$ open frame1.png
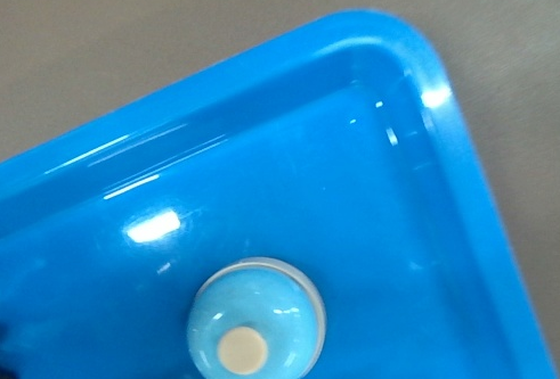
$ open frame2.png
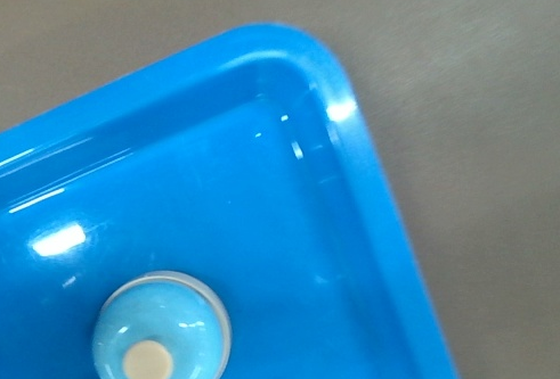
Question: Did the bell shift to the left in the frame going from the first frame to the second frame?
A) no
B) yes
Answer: B

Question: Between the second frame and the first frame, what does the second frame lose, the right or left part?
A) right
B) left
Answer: B

